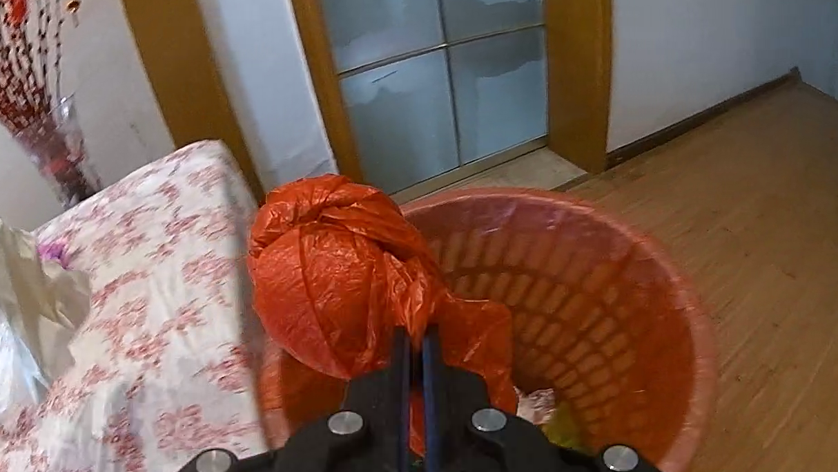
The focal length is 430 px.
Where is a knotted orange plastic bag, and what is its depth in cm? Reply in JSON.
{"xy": [342, 271], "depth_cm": 12.3}
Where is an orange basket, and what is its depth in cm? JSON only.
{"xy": [610, 327], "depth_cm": 32.0}
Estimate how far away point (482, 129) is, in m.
1.627
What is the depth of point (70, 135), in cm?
50.6
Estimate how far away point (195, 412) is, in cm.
21.0
